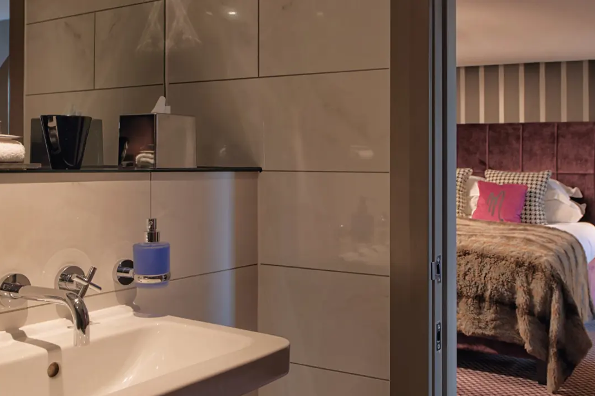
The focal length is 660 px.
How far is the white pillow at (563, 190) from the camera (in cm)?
554.7
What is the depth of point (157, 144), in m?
1.81
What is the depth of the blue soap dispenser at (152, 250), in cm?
145.6
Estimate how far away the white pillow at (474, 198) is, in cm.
567.2
